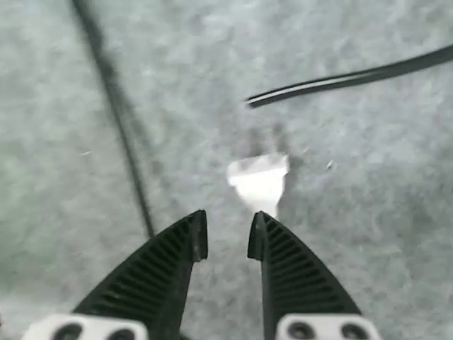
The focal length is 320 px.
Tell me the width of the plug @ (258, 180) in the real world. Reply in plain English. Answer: The plug @ (258, 180) is approximately 0.027 metres in width.
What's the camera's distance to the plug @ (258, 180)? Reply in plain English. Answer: The scene depth at the plug @ (258, 180) is 0.145 metres.
